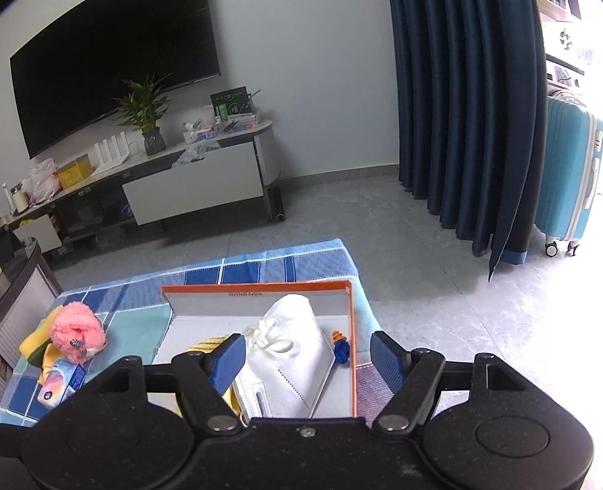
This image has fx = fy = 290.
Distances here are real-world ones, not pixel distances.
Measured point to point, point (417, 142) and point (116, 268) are 5.2 ft apart.
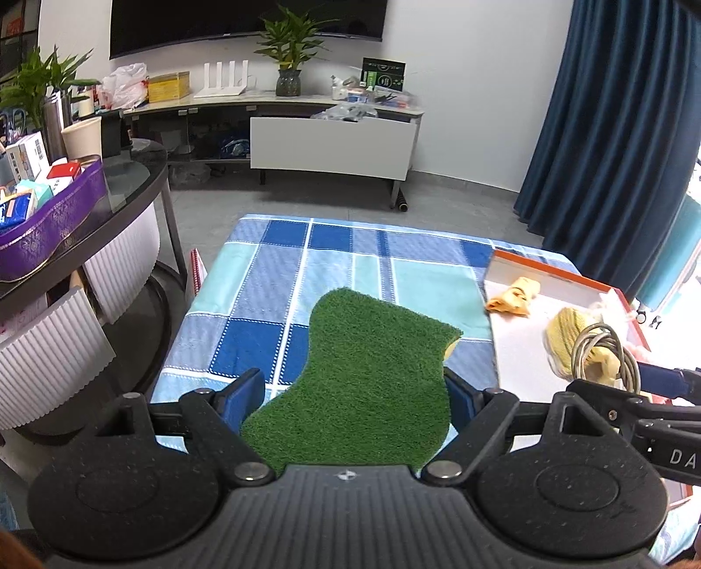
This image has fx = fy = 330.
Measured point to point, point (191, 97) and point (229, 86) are 0.6 ft apart.
